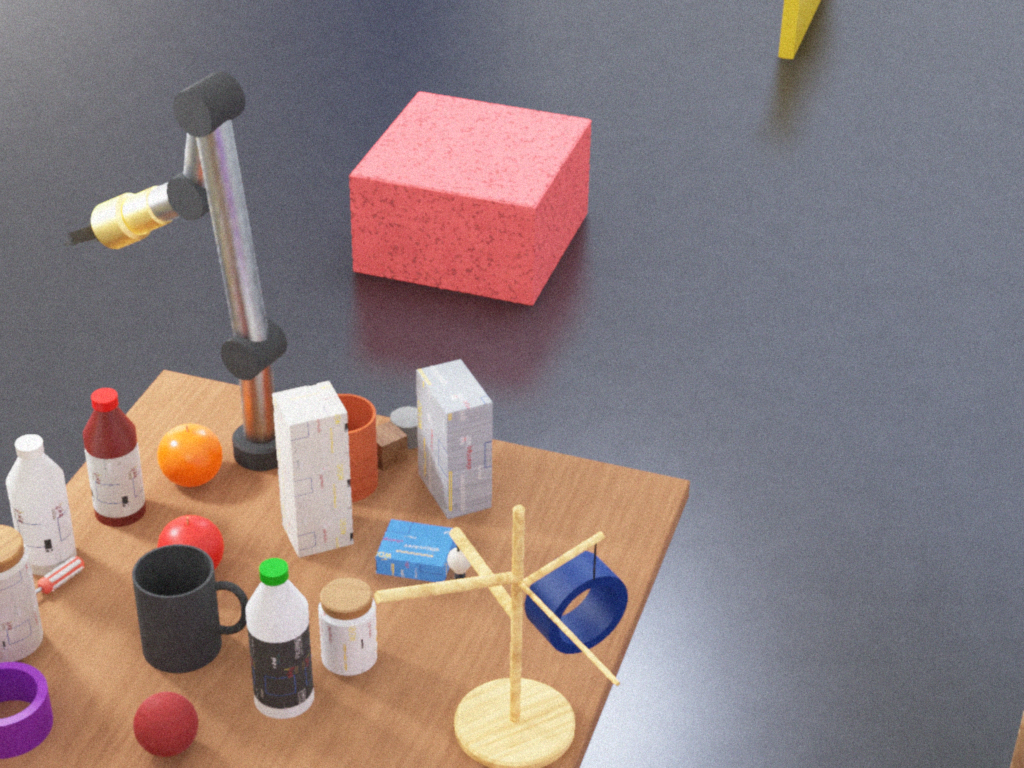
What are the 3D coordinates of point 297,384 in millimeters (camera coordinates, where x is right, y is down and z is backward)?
(-421, 1, -3626)

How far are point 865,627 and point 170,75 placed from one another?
250.1 cm

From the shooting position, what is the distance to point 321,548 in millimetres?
2220

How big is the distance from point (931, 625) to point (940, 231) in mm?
1313

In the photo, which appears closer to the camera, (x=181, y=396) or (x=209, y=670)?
(x=209, y=670)

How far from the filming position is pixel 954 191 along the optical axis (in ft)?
14.062

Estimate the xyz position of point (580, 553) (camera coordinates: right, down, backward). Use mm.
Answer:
(73, 180, -1967)

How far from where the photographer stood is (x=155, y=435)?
240.8cm

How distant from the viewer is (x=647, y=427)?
3.526 m

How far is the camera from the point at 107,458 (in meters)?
2.196

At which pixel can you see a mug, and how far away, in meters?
[182,618], 2.009 meters

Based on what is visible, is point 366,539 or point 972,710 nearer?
point 366,539

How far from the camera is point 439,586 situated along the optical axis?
71.22 inches

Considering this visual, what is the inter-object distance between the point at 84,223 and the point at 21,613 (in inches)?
87.12

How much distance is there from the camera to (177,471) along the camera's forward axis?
228.1cm

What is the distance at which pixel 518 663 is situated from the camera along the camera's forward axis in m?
1.930

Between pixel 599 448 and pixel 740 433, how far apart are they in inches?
10.83

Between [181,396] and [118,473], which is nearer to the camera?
[118,473]

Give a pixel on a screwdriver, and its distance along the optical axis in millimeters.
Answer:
(60,575), 2158 millimeters
